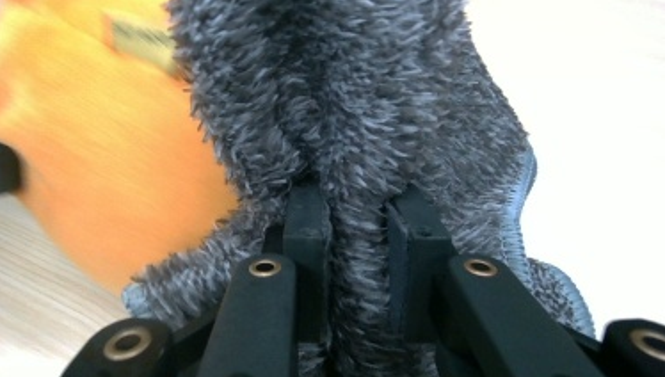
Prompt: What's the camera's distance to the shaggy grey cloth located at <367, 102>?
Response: The shaggy grey cloth located at <367, 102> sits about 84 mm away.

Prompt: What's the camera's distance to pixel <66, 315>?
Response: Pixel <66, 315> sits about 170 mm away.

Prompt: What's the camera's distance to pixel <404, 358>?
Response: Pixel <404, 358> sits about 86 mm away.

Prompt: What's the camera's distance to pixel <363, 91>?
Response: Pixel <363, 91> sits about 84 mm away.

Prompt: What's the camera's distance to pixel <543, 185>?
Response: Pixel <543, 185> sits about 204 mm away.

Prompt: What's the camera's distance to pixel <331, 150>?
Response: Pixel <331, 150> sits about 91 mm away.

